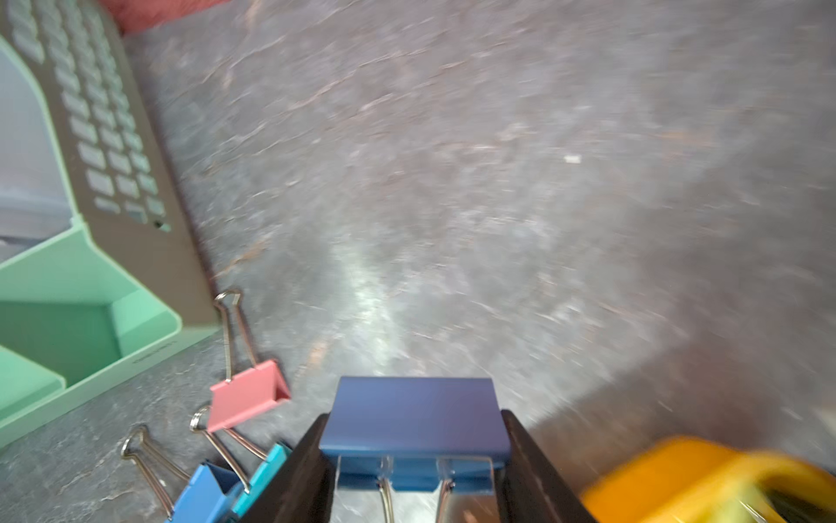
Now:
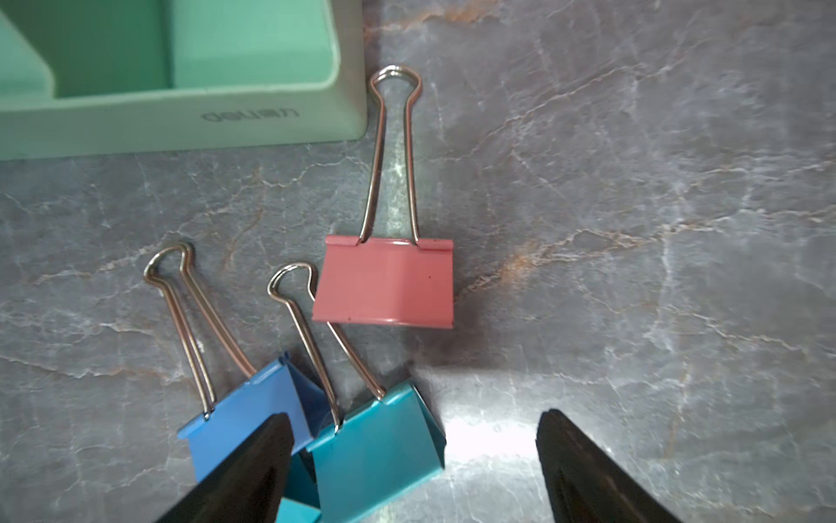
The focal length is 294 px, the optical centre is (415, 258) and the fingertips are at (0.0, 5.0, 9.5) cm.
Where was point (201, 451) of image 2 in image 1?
out of view
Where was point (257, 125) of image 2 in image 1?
[161, 352]
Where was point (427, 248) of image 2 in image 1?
[261, 367]
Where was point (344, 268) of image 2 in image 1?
[224, 397]
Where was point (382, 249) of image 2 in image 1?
[241, 378]
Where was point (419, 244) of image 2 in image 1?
[257, 367]
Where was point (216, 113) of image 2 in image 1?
[139, 358]
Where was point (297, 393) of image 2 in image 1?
[215, 479]
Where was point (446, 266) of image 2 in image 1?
[271, 372]
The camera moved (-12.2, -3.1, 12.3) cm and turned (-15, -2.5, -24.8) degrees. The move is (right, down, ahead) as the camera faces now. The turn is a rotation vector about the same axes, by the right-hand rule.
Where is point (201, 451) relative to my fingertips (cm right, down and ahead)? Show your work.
Same point in image 1: out of view, so can't triangulate
Depth by eye ≈ 11.5 cm
Right of the camera ≈ -8.4 cm
Down from the camera ≈ 7.1 cm
From the fingertips = (right, down, depth) - fingertips = (-8.4, 7.1, 11.5) - (0.0, 5.0, 9.5) = (-8.4, 2.1, 2.0) cm
Is that point where the fingertips would close? no
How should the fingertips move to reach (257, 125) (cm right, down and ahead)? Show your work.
Same point in image 1: (161, 352)
Lens distortion: small
With the camera's turn undone = (161, 352) rotated by (15, 2.5, 24.8) degrees = (183, 166)
Parallax in x = 183 - 257 = -74 px
Pixels from centre = 183 - 415 = -232 px
Depth = (focal length × move right - pixels from centre × move ahead) / parallax = (294 × (-12.2) - (-232) × 12.3) / (-74) = (-3586.8 - (-2853.6)) / (-74) = -733.2 / (-74) = 9.9 cm
Right of the camera ≈ -5.3 cm
Down from the camera ≈ -4.3 cm
From the fingertips = (right, down, depth) - fingertips = (-5.3, -4.3, 9.9) - (0.0, 5.0, 9.5) = (-5.3, -9.3, 0.4) cm
Is that point where the fingertips would close? no
